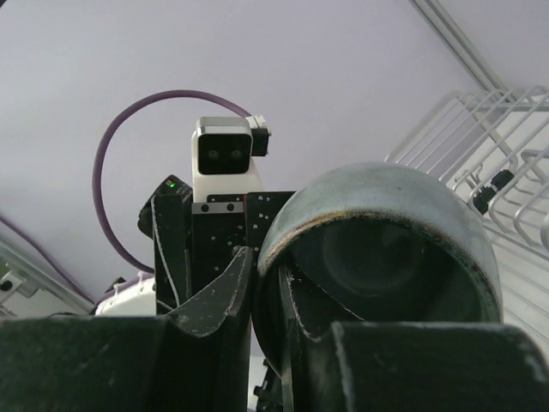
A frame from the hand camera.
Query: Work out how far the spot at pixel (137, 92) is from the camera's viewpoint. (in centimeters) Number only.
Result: 71.1
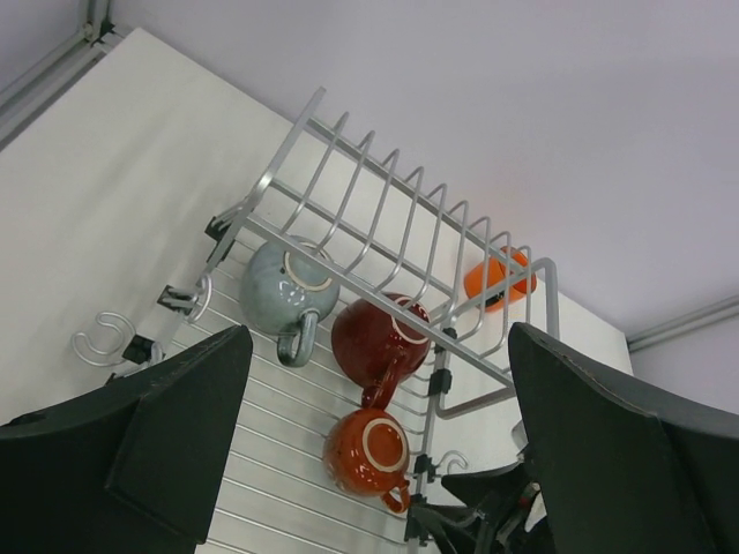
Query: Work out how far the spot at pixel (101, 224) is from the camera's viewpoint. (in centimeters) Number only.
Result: 47.3
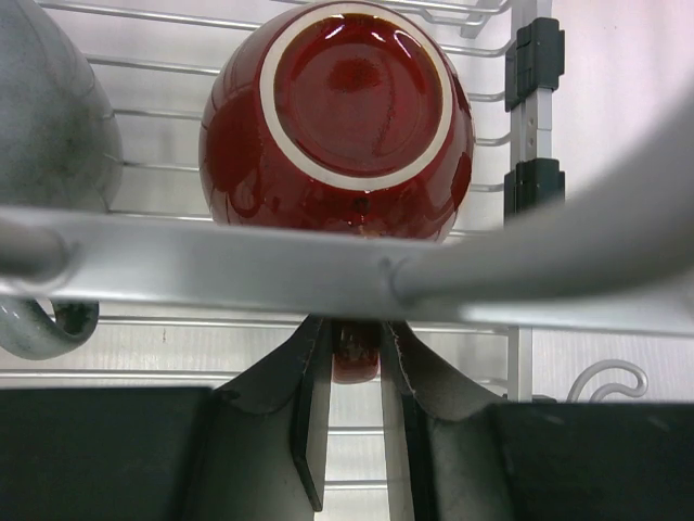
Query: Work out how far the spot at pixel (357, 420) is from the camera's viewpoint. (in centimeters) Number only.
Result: 23.2
